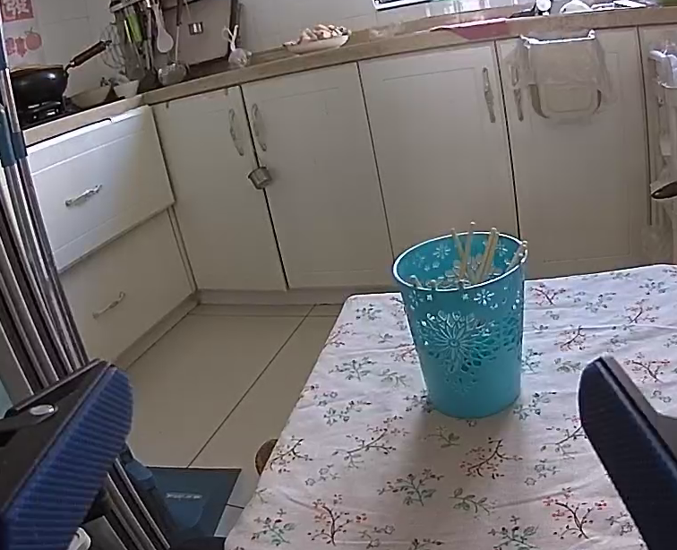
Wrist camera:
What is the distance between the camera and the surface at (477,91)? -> 1.30 meters
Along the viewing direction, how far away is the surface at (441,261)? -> 0.58 meters
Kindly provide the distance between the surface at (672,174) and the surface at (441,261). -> 0.80 meters
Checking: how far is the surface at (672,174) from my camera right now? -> 1.04 meters
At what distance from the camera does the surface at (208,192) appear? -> 1.71 meters
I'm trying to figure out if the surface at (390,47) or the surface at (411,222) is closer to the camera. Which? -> The surface at (390,47)
